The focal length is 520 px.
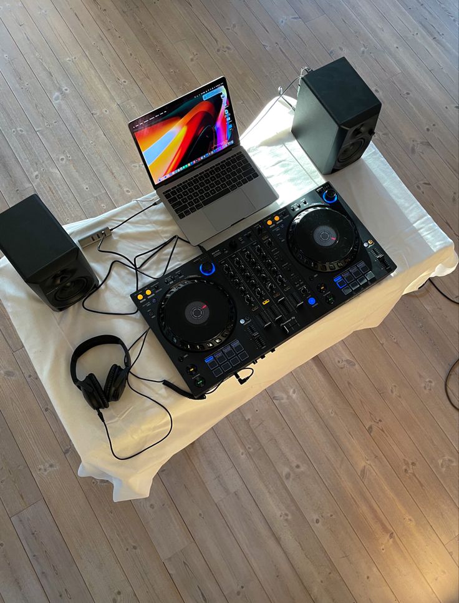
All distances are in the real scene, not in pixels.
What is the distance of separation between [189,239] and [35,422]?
1.07 meters

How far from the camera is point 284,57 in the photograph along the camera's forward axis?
260 centimetres

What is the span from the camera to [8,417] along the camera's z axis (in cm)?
199

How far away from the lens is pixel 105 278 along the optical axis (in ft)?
4.57

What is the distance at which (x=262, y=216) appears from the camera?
1489mm

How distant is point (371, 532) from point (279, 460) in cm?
42

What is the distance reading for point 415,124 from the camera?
2.51 metres

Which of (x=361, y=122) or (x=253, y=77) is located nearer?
(x=361, y=122)

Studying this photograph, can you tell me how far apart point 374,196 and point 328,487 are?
1.12 meters

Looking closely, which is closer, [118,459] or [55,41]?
[118,459]

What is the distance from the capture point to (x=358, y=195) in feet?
4.93

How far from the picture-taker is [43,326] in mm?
1342

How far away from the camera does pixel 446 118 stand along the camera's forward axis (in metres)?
2.54

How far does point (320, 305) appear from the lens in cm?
132

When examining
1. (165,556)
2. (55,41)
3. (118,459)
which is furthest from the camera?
(55,41)

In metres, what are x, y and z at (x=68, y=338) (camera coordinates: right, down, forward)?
(-0.41, 0.10, 1.33)

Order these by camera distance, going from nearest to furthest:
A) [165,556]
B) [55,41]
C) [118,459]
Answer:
[118,459], [165,556], [55,41]

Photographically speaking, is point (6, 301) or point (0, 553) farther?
point (0, 553)

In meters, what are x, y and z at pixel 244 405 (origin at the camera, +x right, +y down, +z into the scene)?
(0.06, 0.41, 2.04)

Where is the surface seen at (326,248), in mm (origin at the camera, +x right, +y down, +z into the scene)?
(253, -138, 1354)

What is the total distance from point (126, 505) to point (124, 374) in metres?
0.89

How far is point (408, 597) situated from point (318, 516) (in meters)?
0.41

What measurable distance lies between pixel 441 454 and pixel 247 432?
76 centimetres
